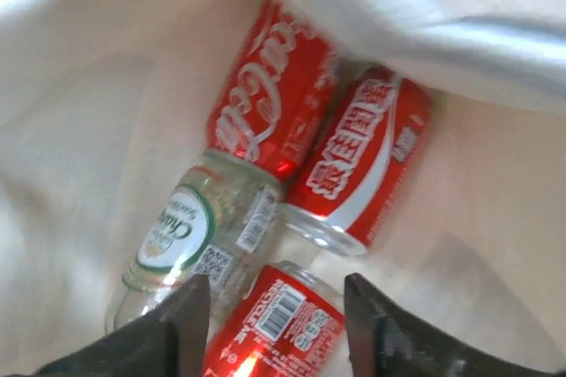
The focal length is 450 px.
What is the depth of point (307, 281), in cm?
26.7
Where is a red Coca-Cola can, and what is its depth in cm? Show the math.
Position in the image: (270, 106)
Edge pixels: (233, 68), (325, 111)
Apparent size = √((325 - 233)² + (111 - 68)²) = 102 px
Actual size ≈ 6.3 cm
Distance from the camera = focal length × actual size / apparent size = 450 × 6.3 / 102 = 27.8 cm
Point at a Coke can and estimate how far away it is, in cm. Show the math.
Position in the image: (341, 196)
Edge pixels: (320, 139), (400, 182)
Apparent size = √((400 - 320)² + (182 - 139)²) = 91 px
Actual size ≈ 5.8 cm
Distance from the camera = focal length × actual size / apparent size = 450 × 5.8 / 91 = 28.7 cm
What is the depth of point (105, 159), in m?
0.297
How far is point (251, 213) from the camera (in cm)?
26.5
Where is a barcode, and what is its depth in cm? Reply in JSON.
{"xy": [284, 307], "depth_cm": 25.7}
